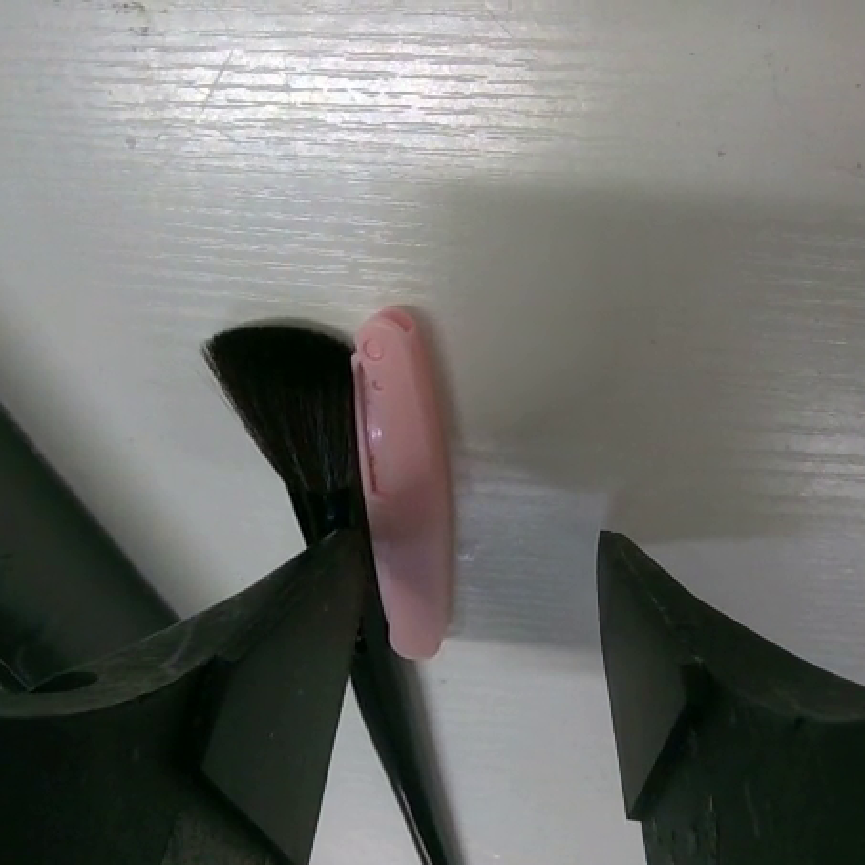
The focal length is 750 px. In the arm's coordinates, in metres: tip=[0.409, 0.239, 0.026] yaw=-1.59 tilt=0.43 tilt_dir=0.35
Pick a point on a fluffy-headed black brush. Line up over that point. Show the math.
Fluffy-headed black brush: pixel (283, 373)
Spot straight below the gripper: (483, 528)
Error right in the picture ~ -0.036 m
Error up in the picture ~ 0.034 m
Picture right, in the arm's axes = (cos(yaw), sin(yaw)) = (cos(-1.59), sin(-1.59)) = (-0.019, -1.000)
Picture up, in the arm's axes = (-sin(yaw), cos(yaw)) = (1.000, -0.019)
Move = error right * picture right + error up * picture up = -0.036 * (-0.019, -1.000) + 0.034 * (1.000, -0.019) = (0.035, 0.035) m
New position = tip + move = (0.409, 0.239) + (0.035, 0.035) = (0.444, 0.274) m
Length of the move = sqrt(0.035**2 + 0.035**2) = 0.049 m
Lined up before the move (within 0.02 m)? 0.049 >= 0.02, so no
